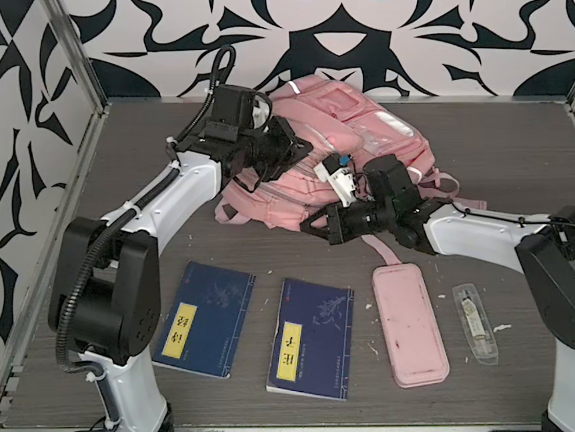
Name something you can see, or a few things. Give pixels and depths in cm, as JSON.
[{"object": "clear plastic pen case", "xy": [481, 338], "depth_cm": 86.5}]
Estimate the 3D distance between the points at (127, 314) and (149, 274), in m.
0.042
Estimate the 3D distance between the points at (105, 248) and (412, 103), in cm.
90.8
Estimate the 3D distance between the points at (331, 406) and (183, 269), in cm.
35.5
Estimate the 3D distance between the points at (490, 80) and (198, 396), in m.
0.958
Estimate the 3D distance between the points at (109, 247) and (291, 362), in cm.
42.6
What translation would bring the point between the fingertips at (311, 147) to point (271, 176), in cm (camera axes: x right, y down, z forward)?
-6.6, 5.0, -6.4
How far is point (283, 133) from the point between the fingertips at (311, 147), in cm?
10.8
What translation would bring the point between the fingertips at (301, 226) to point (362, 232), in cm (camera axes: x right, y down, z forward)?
10.3, -0.1, -7.4
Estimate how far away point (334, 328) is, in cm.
87.8
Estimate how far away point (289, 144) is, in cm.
80.4
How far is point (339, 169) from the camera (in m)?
0.850
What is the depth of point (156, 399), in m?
0.645
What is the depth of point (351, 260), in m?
0.969
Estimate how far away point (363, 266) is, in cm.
96.3
